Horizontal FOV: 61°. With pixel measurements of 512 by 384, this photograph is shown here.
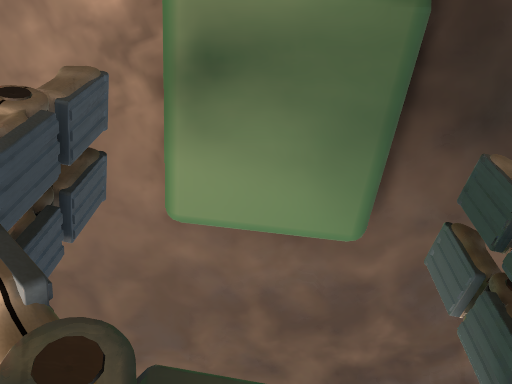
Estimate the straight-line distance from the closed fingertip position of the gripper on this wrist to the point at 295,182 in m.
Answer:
0.063

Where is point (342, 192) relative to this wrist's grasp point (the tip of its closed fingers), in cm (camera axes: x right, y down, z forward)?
(3.3, 0.6, 6.3)

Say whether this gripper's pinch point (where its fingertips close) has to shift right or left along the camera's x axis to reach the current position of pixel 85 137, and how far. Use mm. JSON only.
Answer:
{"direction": "left", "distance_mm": 58}

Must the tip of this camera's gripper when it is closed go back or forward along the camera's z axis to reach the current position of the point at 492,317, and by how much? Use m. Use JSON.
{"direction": "back", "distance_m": 0.029}

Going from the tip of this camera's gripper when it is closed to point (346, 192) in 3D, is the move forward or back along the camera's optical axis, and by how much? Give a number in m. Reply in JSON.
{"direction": "forward", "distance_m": 0.063}

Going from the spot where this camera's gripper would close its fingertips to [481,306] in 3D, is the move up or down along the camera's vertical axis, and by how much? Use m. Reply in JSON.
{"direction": "down", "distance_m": 0.039}

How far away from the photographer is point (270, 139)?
0.653 ft

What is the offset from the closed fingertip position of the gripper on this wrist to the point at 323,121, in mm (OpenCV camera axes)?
(21, -26, 45)

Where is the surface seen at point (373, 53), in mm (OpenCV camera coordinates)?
(48, -57, 176)

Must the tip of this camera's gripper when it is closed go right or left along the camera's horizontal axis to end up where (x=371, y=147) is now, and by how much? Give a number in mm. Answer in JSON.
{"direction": "right", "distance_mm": 44}

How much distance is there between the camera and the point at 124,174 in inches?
9.80

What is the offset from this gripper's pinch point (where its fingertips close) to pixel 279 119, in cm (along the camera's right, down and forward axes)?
(0.1, -2.7, 4.5)

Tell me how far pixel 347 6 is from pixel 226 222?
117 millimetres

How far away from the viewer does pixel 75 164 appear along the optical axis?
0.135 m

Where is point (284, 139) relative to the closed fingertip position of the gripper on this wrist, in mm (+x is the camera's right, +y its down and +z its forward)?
(4, -19, 50)

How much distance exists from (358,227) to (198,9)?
12.9 centimetres

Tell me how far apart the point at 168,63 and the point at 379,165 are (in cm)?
10.7

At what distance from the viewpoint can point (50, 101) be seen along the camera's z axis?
110 millimetres

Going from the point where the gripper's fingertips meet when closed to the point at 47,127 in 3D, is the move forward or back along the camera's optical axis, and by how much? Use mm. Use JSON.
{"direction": "back", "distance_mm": 48}

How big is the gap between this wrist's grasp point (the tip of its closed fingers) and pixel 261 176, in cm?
6.2
